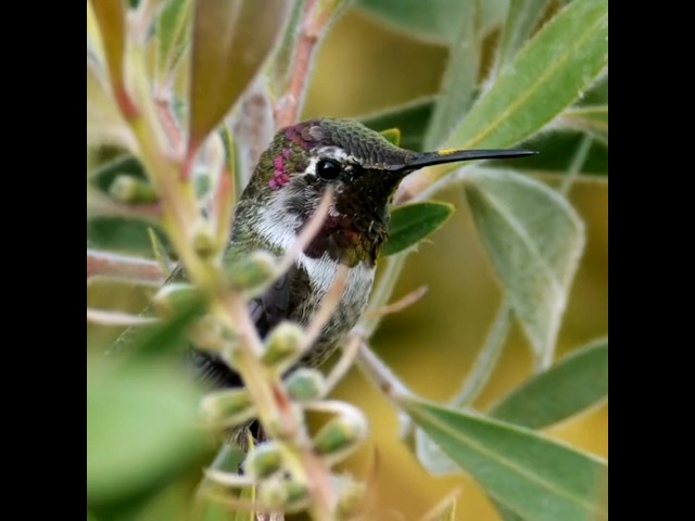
- Can you tell how far the hummingbird is from the camera?
- roughly 21.6 cm
